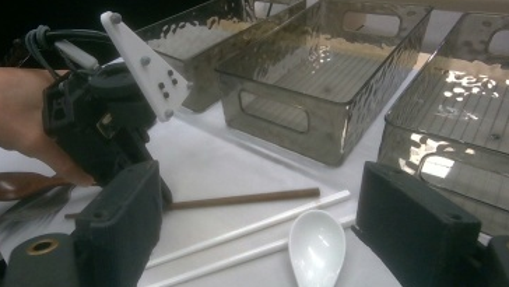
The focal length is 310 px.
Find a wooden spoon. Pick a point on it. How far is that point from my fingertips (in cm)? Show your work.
Where the fingertips would meet: at (255, 176), depth ≈ 11.2 cm
Wooden spoon: at (6, 184), depth ≈ 30.4 cm
Ahead = object depth - fingertip depth = 30.4 - 11.2 = 19.2 cm
Right of the fingertips ≈ -23.6 cm
Down from the fingertips ≈ 1.9 cm
Straight-line distance = sqrt(ahead^2 + right^2 + down^2) = sqrt(19.2^2 + (-23.6)^2 + 1.9^2) = 30.5 cm
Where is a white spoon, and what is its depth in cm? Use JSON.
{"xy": [315, 254], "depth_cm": 23.1}
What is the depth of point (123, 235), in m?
0.07
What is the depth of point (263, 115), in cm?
33.4
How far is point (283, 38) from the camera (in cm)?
42.3
